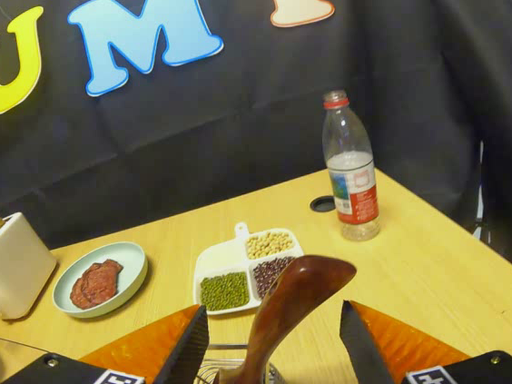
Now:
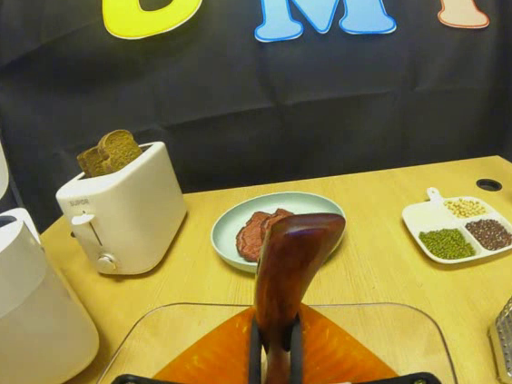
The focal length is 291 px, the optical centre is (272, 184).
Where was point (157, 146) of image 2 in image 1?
[14, 218]
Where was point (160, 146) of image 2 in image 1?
[17, 217]
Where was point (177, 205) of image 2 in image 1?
[41, 262]
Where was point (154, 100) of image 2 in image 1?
[28, 165]
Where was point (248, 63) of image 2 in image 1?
[89, 118]
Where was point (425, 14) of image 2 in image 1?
[257, 21]
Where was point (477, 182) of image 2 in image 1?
[313, 203]
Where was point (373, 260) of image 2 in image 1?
[160, 308]
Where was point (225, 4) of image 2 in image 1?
[63, 63]
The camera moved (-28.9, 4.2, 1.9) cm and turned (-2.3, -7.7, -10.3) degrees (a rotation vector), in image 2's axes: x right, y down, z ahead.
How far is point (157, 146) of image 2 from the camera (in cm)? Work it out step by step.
Match in image 1: (14, 218)
Lens distortion: too large to triangulate
Estimated depth: about 48.0 cm
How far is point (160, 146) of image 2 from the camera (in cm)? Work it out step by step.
Match in image 1: (17, 217)
Lens distortion: too large to triangulate
Estimated depth: about 48.5 cm
